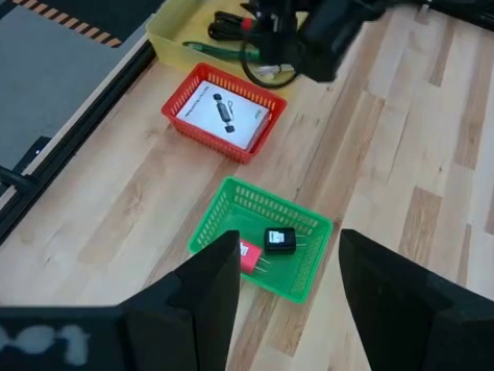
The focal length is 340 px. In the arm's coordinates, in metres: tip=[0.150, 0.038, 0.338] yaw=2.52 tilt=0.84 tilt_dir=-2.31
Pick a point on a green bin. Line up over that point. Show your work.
Green bin: pixel (247, 209)
Going straight down, the gripper lands at: (238, 333)
Error right in the picture ~ 0.007 m
Error up in the picture ~ 0.161 m
Picture right, in the arm's axes = (cos(yaw), sin(yaw)) = (cos(2.52), sin(2.52)) = (-0.813, 0.582)
Picture up, in the arm's axes = (-sin(yaw), cos(yaw)) = (-0.582, -0.813)
Move = error right * picture right + error up * picture up = 0.007 * (-0.813, 0.582) + 0.161 * (-0.582, -0.813) = (-0.099, -0.127) m
New position = tip + move = (0.150, 0.038) + (-0.099, -0.127) = (0.051, -0.089) m
Length of the move = sqrt((-0.099)**2 + (-0.127)**2) = 0.161 m
Lined up before moving (within 0.02 m)? 0.161 >= 0.02, so no
